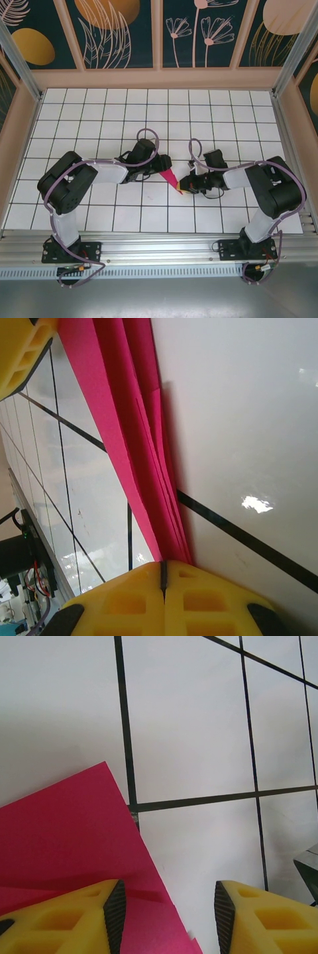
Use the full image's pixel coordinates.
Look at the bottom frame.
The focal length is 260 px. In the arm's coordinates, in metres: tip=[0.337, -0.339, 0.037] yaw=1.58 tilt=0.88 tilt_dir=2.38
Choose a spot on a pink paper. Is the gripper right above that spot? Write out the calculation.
Pink paper: pixel (42, 834)
Spot straight below the gripper: (137, 882)
Gap right in the picture ≈ -0.038 m
Gap up in the picture ≈ 0.020 m
Picture right, in the arm's axes = (cos(yaw), sin(yaw)) = (cos(1.58), sin(1.58)) = (-0.009, 1.000)
Picture up, in the arm's axes = (-sin(yaw), cos(yaw)) = (-1.000, -0.009)
Move = gap right × picture right + gap up × picture up = -0.038 × (-0.009, 1.000) + 0.020 × (-1.000, -0.009) = (-0.020, -0.038) m
Target = tip + move = (0.337, -0.339) + (-0.020, -0.038) = (0.317, -0.377) m
Length of the move = √((-0.020)² + (-0.038)²) = 0.043 m
Lined up (within 0.02 m)? 0.043 ≥ 0.02, so no
